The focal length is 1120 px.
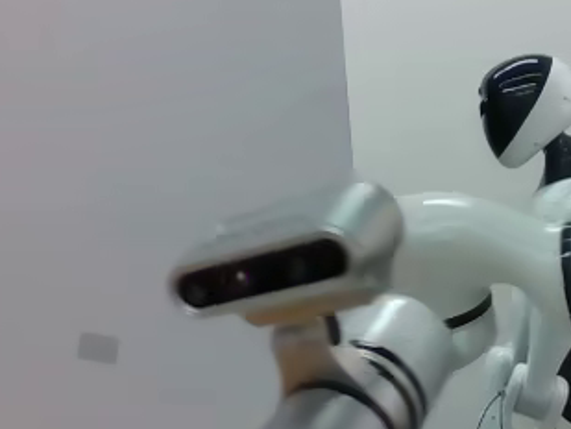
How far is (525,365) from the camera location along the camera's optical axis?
75.12 inches

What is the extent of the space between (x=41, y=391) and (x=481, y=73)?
197.1 centimetres

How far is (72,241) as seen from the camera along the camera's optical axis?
0.853 metres

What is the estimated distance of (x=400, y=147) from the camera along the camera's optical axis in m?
2.655

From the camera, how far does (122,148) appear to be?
2.802 ft

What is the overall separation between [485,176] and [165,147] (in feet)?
6.098

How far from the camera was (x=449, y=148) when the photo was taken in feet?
8.658

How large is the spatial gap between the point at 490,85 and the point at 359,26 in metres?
0.631

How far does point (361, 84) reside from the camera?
8.790 feet

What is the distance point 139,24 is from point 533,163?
1.893 metres

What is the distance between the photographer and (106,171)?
0.854 meters

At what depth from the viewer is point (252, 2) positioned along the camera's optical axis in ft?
2.800

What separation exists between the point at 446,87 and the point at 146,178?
1881 millimetres

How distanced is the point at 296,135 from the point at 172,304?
15.6cm

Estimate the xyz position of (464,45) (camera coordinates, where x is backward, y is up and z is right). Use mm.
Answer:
(-2649, 397, 420)

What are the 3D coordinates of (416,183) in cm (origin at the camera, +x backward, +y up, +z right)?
(-264.9, 7.2, 31.0)

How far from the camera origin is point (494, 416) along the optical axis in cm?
194.8

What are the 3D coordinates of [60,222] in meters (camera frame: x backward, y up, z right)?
(-0.854, -0.007, -0.169)
